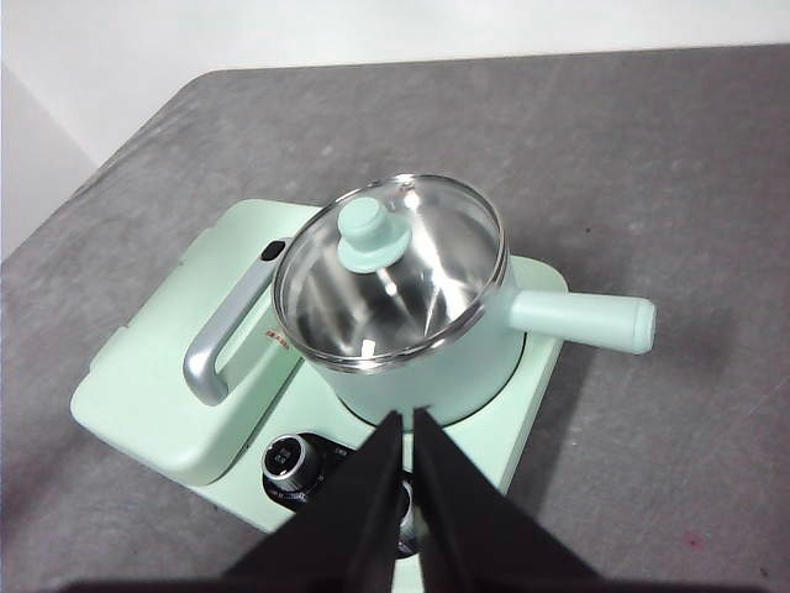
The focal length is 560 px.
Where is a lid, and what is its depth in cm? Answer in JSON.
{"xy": [393, 267], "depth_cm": 34.1}
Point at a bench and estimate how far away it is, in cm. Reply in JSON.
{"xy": [693, 185], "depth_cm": 51.0}
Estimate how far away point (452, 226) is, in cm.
37.2
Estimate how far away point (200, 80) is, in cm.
103.9
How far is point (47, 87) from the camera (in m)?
1.381
